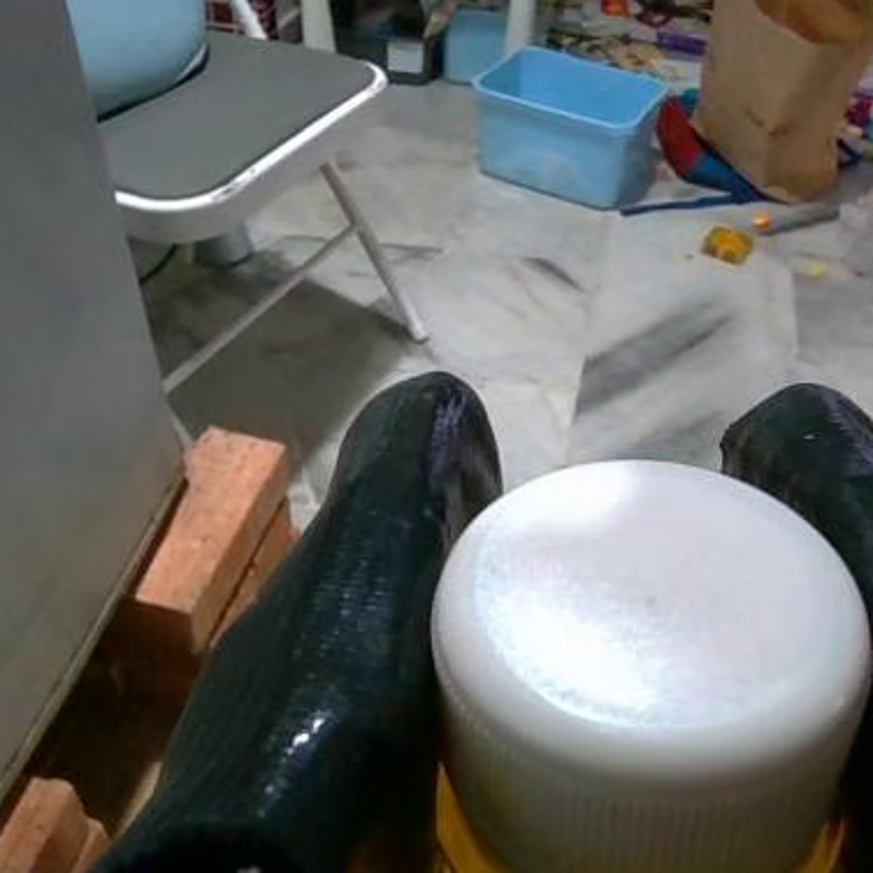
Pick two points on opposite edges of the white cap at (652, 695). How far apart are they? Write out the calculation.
Physical span ≈ 2.8 cm
Edge pixels: (432, 629), (847, 755)
Apparent span = sqrt((847 - 432)^2 + (755 - 629)^2) = 434 px
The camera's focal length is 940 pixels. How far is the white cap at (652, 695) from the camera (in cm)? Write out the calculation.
Distance from the camera = focal length * physical span / apparent span = 940 * 2.8 / 434 = 6.1 cm
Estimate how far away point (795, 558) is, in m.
0.07
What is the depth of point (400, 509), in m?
0.07
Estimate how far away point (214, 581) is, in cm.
81.6
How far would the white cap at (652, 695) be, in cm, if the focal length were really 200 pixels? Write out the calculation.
Distance from the camera = focal length * physical span / apparent span = 200 * 2.8 / 434 = 1.3 cm
